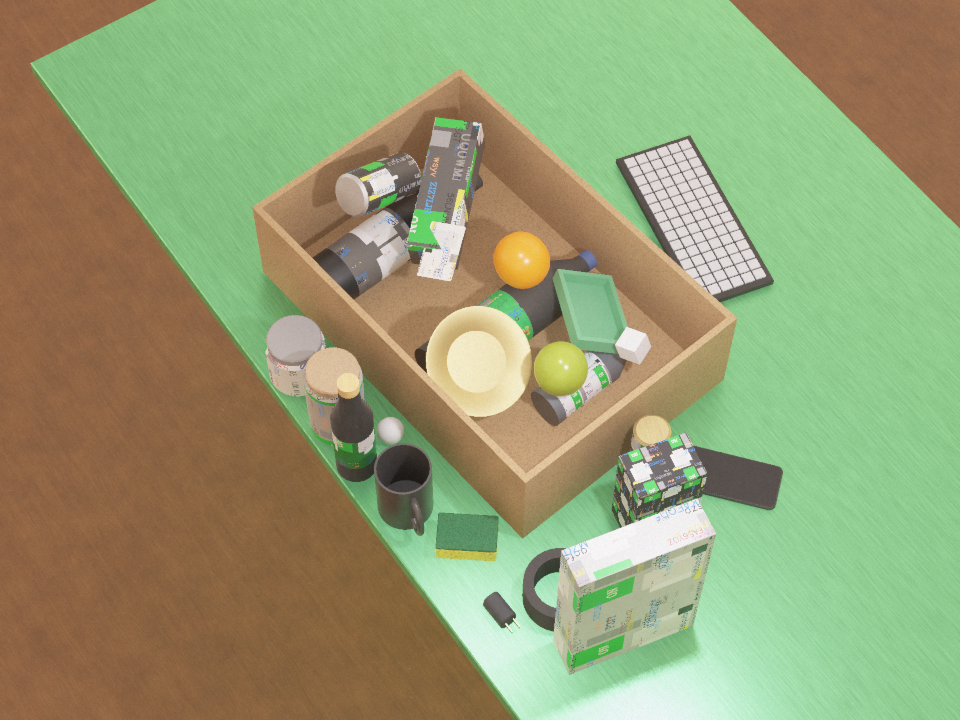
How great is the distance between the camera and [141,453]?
378.5 cm

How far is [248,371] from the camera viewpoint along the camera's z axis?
12.743 ft

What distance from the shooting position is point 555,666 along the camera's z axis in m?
2.594

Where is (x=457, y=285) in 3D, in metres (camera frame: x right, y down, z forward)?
(-0.034, -0.114, 2.912)

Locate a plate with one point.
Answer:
[480,360]

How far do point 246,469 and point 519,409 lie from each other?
1108 millimetres

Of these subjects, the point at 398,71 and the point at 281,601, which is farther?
the point at 281,601

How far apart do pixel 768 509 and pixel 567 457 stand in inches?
12.85

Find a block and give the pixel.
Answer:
(633, 345)

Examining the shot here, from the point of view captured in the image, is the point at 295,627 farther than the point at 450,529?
Yes

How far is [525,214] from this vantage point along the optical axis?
2.981 meters

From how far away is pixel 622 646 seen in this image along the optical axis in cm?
257.9

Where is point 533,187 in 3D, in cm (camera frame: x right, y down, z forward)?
(8.2, -26.6, 293.5)

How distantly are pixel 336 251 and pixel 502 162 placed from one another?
0.317 m

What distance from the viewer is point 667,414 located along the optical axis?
276.0 cm

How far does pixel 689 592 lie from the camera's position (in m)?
2.512

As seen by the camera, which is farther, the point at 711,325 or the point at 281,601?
the point at 281,601

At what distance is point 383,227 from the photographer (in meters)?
2.860

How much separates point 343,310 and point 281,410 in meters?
1.141
